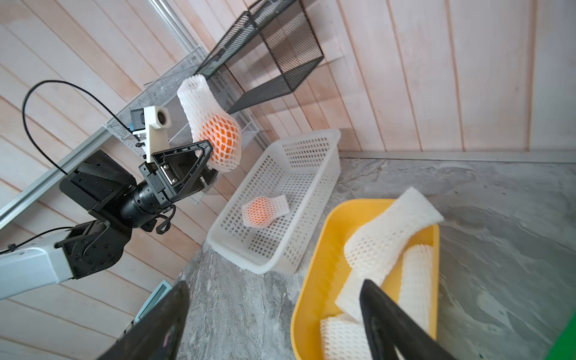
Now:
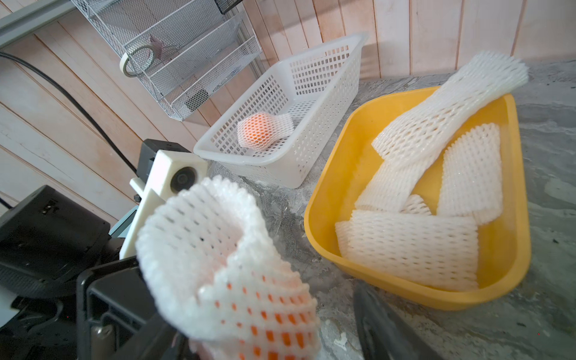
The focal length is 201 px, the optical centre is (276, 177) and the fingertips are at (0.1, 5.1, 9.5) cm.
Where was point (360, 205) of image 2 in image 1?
[338, 306]
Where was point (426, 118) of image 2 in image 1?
[377, 240]
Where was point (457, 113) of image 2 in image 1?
[396, 241]
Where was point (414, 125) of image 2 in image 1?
[369, 244]
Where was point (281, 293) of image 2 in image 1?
out of view
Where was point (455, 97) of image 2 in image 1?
[394, 227]
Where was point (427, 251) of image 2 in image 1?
out of view
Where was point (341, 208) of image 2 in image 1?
[326, 303]
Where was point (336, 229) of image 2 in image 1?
[320, 327]
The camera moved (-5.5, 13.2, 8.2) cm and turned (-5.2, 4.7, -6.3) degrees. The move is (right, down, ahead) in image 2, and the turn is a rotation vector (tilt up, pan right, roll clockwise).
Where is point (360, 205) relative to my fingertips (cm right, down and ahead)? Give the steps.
Match in image 1: (338, 306)
Lens distortion: small, but non-square pixels can throw off triangulation
Depth by eye ≈ 24.7 cm
Right of the camera ≈ 10.4 cm
Down from the camera ≈ 3.2 cm
From the fingertips = (right, down, depth) − fingertips = (10.4, 3.2, 24.7) − (0.1, 5.1, 9.5) = (10.3, -1.9, 15.2) cm
Is that point where the fingertips would close? no
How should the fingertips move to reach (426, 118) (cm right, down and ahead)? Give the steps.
Match in image 1: (377, 240)
Lens distortion: small, but non-square pixels can throw off triangulation
Depth by eye ≈ 22.3 cm
Right of the camera ≈ 16.7 cm
Down from the camera ≈ -6.1 cm
From the fingertips = (right, down, depth) − fingertips = (16.7, -6.1, 22.3) − (0.1, 5.1, 9.5) = (16.6, -11.2, 12.8) cm
Is that point where the fingertips would close? no
